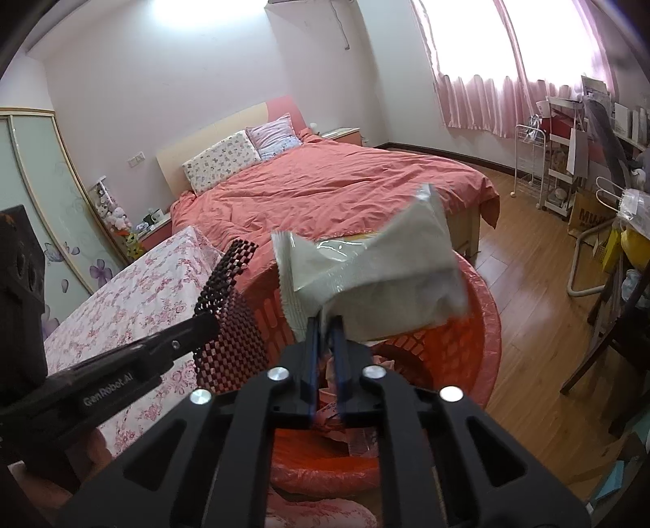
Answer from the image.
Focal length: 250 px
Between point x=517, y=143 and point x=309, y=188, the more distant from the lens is point x=517, y=143.
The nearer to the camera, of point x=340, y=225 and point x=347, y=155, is point x=340, y=225.
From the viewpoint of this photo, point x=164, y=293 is 0.33 m away.
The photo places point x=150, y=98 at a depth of 1.58 m.
